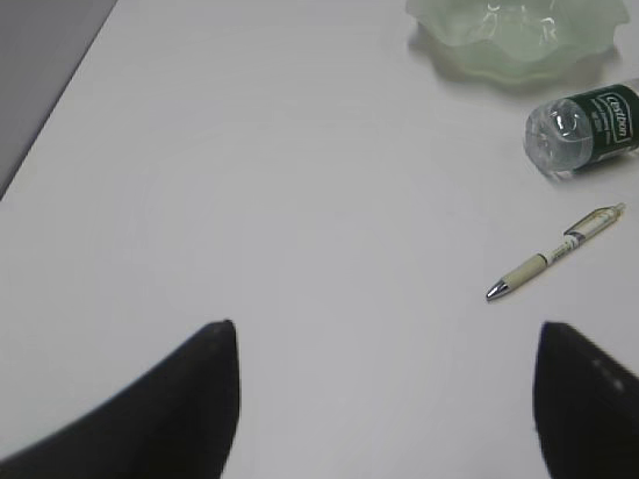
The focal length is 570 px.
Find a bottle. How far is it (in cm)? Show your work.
Location: (579, 130)
Endpoints: (613, 86), (630, 150)
Apparent span = sqrt((630 - 613)^2 + (150 - 86)^2) = 66 px
True span: about 5.4 cm
Depth = focal length * true span / apparent span = 570 * 5.4 / 66 = 46.6 cm
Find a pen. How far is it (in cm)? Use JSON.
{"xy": [602, 217], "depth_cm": 44.5}
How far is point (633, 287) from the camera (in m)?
0.412
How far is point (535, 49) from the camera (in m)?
0.604
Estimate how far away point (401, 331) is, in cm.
38.9
